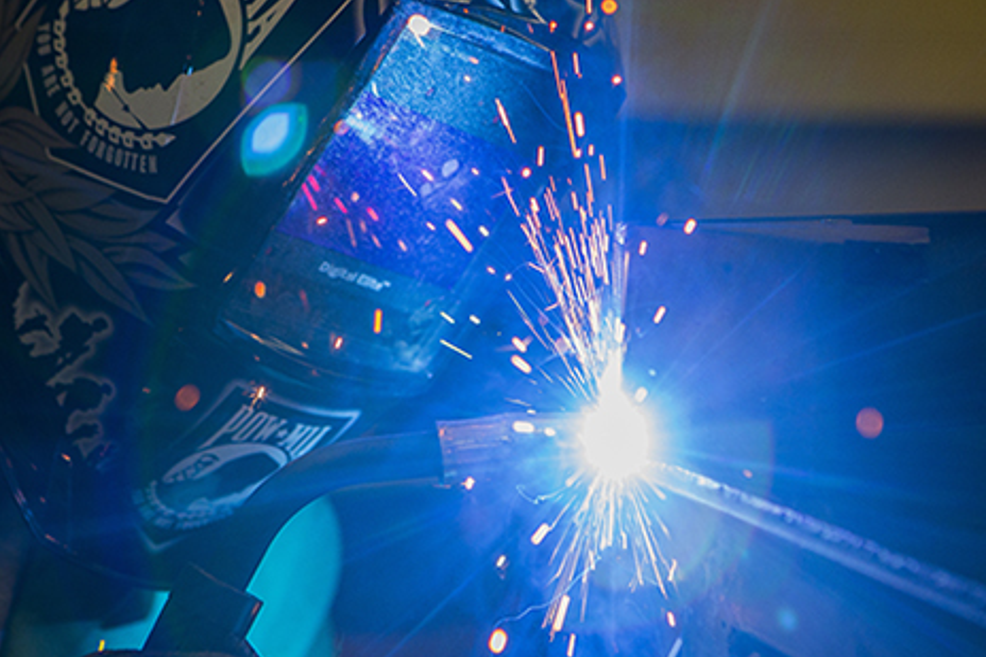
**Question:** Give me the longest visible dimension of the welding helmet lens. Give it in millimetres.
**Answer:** 143 mm

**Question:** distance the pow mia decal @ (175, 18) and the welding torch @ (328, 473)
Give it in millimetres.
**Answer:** 162 mm

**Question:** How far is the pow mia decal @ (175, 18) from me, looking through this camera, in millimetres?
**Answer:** 349 mm

